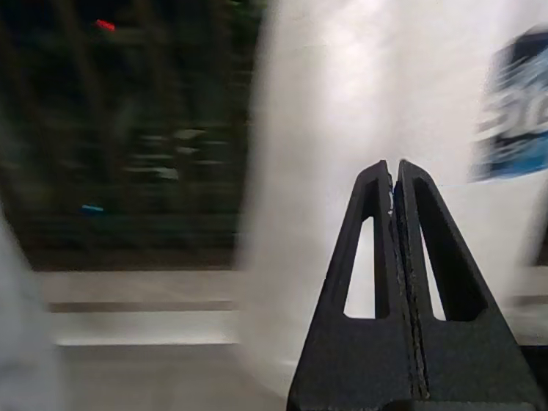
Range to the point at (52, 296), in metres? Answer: 1.155
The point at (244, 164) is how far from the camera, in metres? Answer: 1.034
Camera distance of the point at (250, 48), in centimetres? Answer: 89.4
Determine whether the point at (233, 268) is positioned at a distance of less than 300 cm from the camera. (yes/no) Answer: yes
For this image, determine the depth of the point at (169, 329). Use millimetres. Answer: 1292
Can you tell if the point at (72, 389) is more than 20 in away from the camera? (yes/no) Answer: yes
